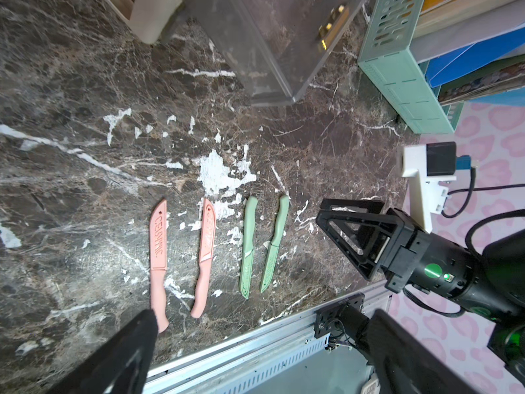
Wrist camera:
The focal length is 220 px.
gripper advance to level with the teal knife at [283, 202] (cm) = 28
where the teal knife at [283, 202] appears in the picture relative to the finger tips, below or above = above
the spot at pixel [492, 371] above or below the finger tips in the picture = below
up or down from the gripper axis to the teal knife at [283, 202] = down
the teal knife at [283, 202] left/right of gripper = right
